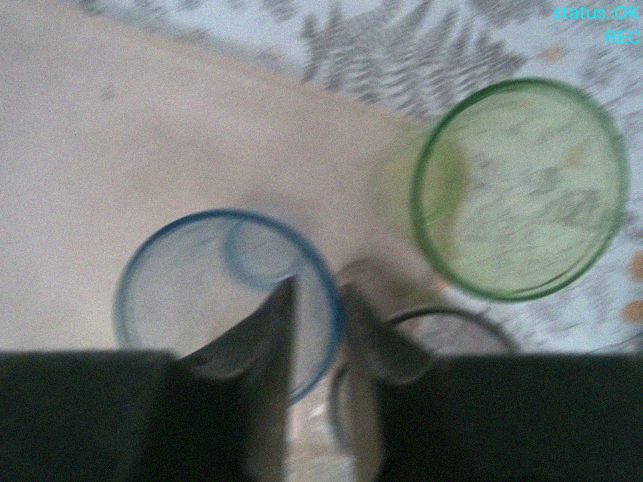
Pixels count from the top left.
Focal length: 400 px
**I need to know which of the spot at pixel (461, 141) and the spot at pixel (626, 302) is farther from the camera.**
The spot at pixel (626, 302)

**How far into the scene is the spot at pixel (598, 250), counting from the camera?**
Roughly 0.152 meters

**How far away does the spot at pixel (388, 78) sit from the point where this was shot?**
Roughly 0.272 meters

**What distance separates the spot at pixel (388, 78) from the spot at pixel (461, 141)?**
Roughly 0.067 meters

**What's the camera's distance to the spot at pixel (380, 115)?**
Roughly 0.272 meters

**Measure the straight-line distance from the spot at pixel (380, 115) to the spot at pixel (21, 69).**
Roughly 0.236 meters

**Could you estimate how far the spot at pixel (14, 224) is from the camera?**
Roughly 0.269 meters

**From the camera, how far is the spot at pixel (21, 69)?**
Roughly 0.252 meters

